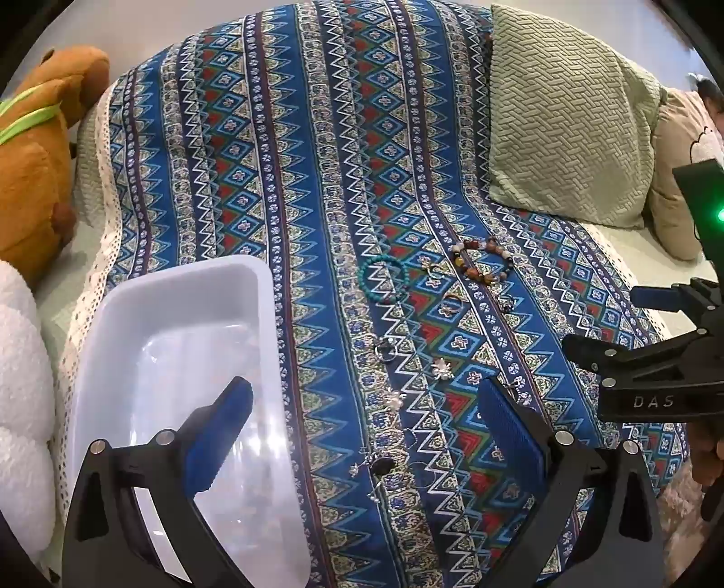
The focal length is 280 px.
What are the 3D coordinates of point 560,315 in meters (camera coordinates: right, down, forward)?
(0.212, 0.016, 0.241)

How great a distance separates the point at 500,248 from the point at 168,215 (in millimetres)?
427

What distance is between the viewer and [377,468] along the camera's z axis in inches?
7.08

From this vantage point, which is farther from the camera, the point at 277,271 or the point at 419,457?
the point at 277,271

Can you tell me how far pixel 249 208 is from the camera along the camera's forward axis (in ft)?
1.063

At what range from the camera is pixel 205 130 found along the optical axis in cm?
27.0

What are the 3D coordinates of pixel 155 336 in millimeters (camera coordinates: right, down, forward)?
(-230, 40, 248)

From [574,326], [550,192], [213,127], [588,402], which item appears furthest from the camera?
[550,192]

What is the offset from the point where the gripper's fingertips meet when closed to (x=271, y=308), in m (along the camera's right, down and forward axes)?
(-0.067, -0.029, 0.070)

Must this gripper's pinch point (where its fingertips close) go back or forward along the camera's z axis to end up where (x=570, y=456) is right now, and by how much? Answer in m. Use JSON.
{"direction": "back", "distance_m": 0.078}

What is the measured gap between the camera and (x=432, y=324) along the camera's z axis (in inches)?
9.94

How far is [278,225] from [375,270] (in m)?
0.139

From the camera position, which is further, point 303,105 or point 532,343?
point 303,105

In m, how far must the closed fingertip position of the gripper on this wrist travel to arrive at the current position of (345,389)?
0.101

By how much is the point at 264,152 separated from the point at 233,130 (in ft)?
0.176

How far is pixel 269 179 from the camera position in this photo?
0.320 meters

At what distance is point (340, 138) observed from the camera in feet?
1.024

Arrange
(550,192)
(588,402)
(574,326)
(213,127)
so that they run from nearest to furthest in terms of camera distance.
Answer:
(588,402) < (574,326) < (213,127) < (550,192)

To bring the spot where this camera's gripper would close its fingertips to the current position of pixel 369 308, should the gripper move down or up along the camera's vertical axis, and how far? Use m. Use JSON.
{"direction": "up", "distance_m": 0.028}

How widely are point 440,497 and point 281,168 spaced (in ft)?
1.259

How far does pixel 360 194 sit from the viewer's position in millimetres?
344

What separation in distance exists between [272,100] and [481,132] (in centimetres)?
29.4

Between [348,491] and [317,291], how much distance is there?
19.3cm

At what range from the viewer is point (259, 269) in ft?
0.738

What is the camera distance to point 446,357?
232 millimetres

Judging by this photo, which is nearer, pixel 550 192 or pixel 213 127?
pixel 213 127

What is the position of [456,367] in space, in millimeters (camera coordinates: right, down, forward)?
(82, 57, 225)
